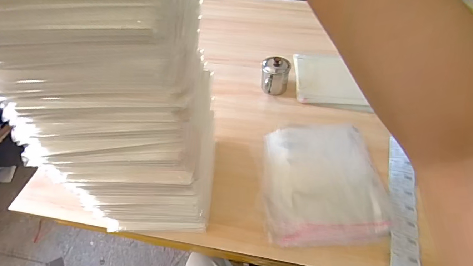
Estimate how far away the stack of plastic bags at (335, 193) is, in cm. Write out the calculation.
Edge pixels: (261, 191), (387, 191)
Actual size: about 31.6 cm
Size in the image = 387 - 261 = 126 px
Focal length: about 280 px
Distance = focal length * actual size / size in the image = 280 * 31.6 / 126 = 70.2 cm
